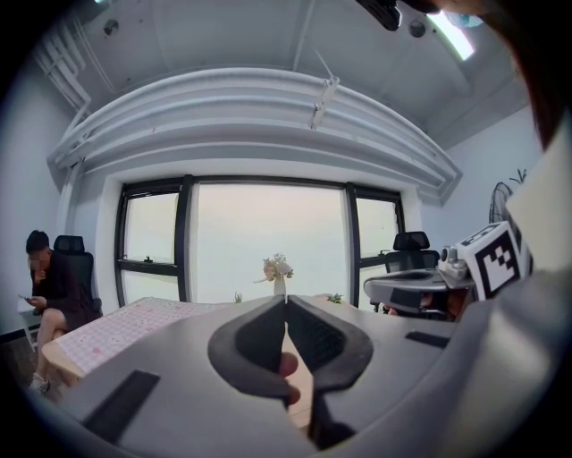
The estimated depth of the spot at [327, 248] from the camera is 1.4 m.
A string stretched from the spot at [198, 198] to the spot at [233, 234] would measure 0.5 m.
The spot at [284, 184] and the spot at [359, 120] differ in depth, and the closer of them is the spot at [359, 120].
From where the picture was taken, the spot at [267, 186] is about 1.3 m away.
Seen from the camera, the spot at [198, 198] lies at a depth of 1.2 m.
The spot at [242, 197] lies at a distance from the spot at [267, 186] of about 0.3 m.
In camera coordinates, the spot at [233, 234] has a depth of 1.2 m.
